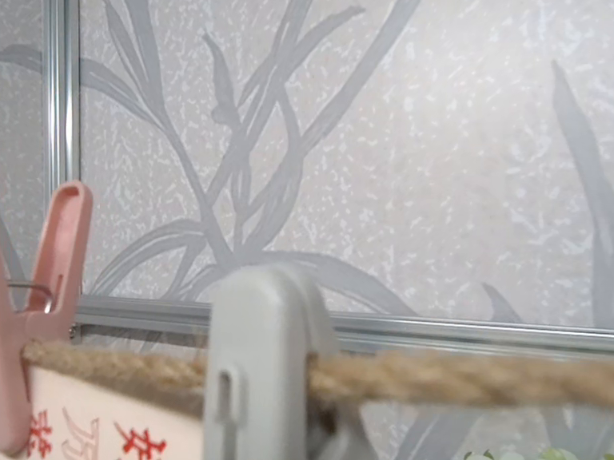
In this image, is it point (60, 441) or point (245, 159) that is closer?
point (60, 441)

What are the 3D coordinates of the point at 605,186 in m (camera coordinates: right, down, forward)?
(0.222, -0.030, 0.433)

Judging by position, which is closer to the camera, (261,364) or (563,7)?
(261,364)

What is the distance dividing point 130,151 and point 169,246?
12.7cm

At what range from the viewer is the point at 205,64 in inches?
23.81

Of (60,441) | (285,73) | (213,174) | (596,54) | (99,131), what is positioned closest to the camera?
(60,441)

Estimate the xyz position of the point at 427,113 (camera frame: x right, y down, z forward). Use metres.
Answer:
(0.103, -0.096, 0.494)

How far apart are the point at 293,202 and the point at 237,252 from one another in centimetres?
8.4

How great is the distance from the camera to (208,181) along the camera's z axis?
60.0cm

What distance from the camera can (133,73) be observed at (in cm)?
65.3

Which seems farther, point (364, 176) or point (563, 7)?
point (364, 176)

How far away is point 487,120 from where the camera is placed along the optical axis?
0.472 m

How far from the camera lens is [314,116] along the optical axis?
1.785ft

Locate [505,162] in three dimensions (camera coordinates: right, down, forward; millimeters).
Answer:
(160, -51, 465)

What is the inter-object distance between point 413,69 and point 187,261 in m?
0.307

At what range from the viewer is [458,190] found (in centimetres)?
48.1

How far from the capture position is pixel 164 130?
630 millimetres

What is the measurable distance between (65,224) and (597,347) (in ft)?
1.255

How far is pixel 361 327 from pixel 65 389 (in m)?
0.389

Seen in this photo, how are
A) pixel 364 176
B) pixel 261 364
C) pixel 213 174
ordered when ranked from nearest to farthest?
pixel 261 364 < pixel 364 176 < pixel 213 174

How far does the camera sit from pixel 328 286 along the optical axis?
1.742 ft

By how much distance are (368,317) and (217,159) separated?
0.791ft

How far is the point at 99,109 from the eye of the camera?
26.73 inches
